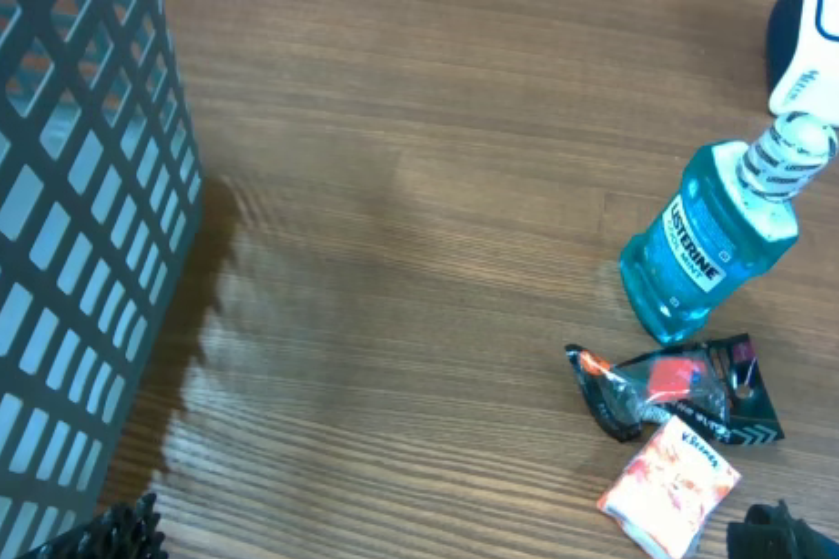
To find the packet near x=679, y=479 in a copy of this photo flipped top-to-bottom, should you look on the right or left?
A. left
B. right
B.
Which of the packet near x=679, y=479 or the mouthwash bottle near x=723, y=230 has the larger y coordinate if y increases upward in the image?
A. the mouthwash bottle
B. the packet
A.
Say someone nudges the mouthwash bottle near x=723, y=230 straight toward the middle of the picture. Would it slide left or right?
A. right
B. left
B.
